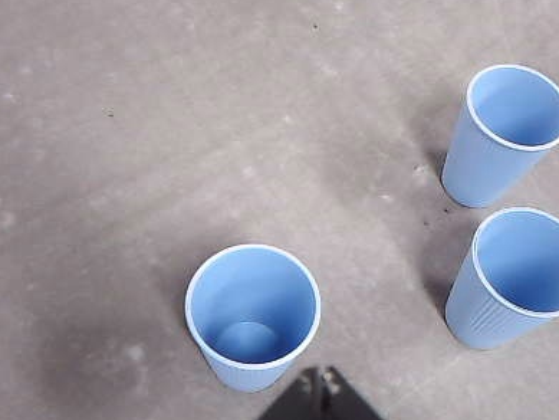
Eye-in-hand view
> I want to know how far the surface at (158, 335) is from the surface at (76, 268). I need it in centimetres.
8.7
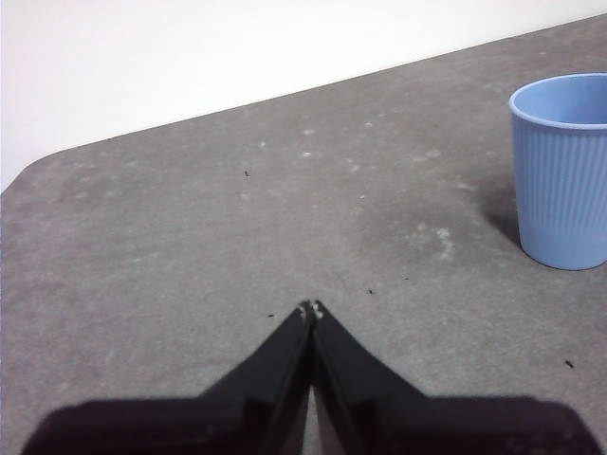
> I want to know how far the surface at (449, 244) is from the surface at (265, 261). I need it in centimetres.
14.7
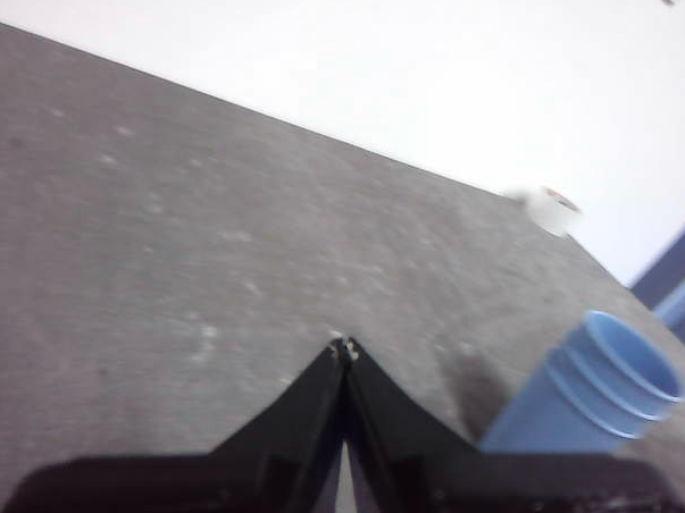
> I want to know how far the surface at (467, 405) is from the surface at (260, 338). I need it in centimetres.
20.5
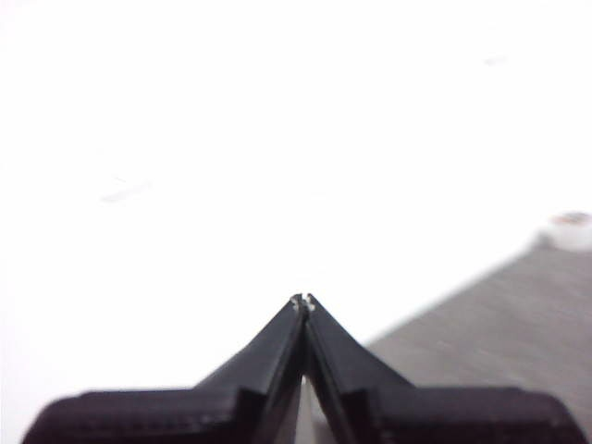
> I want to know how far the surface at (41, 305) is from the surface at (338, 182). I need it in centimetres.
56.6
